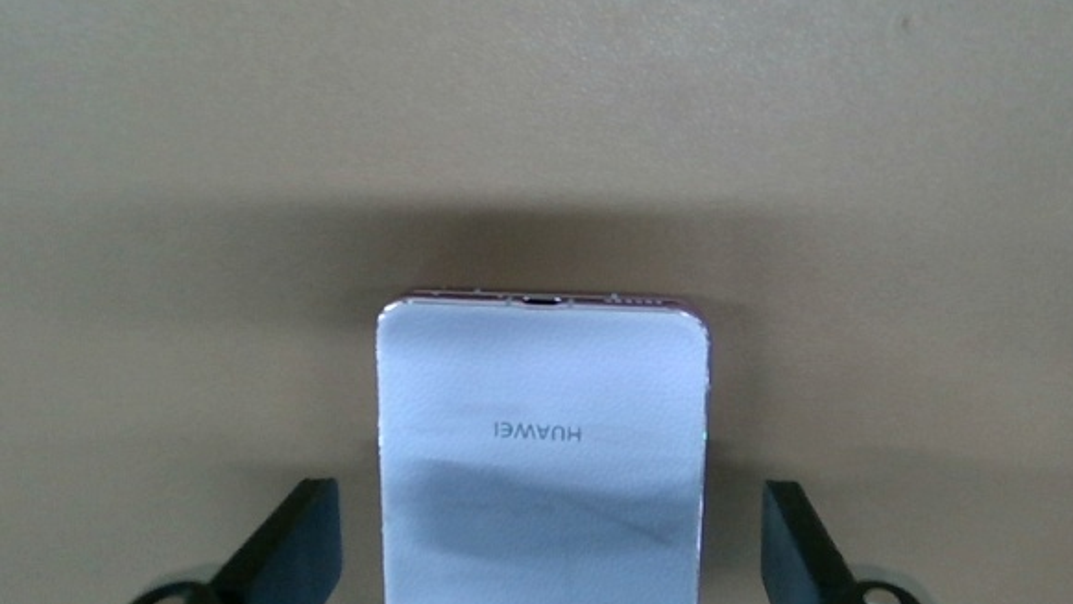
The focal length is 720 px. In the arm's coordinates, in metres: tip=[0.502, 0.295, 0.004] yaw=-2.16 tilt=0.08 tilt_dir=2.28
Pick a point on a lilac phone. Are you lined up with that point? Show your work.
Lilac phone: at (543, 468)
Where the gripper would land: (551, 496)
Offset right in the image ~ -0.001 m
Offset up in the image ~ 0.009 m
Image right, in the arm's axes = (cos(yaw), sin(yaw)) = (cos(-2.16), sin(-2.16)) = (-0.556, -0.831)
Image up, in the arm's axes = (-sin(yaw), cos(yaw)) = (0.831, -0.556)
Move = offset right * image right + offset up * image up = -0.001 * (-0.556, -0.831) + 0.009 * (0.831, -0.556) = (0.008, -0.004) m
Target = tip + move = (0.502, 0.295) + (0.008, -0.004) = (0.510, 0.291) m
Length of the move = sqrt(0.008**2 + (-0.004)**2) = 0.009 m
Lined up (within 0.02 m)? 0.009 < 0.02, so yes
